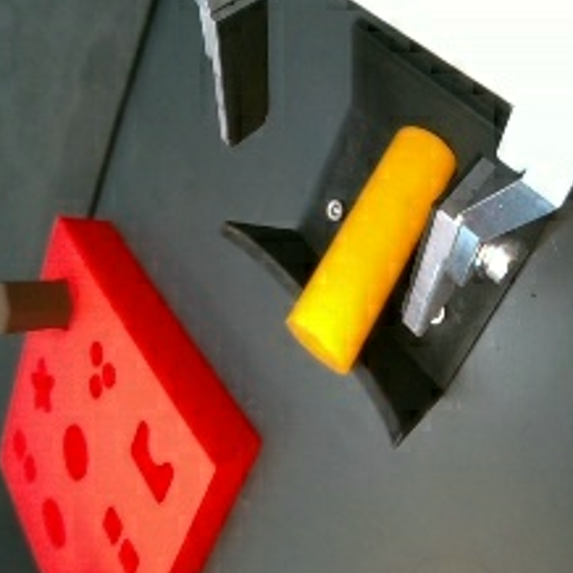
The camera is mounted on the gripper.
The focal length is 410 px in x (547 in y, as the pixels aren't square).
If you stretched a string from the point at (505, 534) straight to the point at (182, 537), how long would it be? (in centimetres) Tell me briefly.
Answer:
Straight line: 20.1cm.
Farther one, the point at (93, 229) or the point at (505, 534)? Tell me briefly.
Answer:
The point at (93, 229) is farther.
How much distance separates the camera from the point at (182, 537)? (in centimetres) Tell me briefly.
Answer:
Depth: 28.0cm.
From the camera's point of view, is the point at (227, 314) or the point at (337, 101) farther away? Tell me briefly.
Answer:
the point at (227, 314)
Depth reading at the point at (169, 232)? (in centimetres) Tell me briefly.
Answer:
Close to 35.4cm.
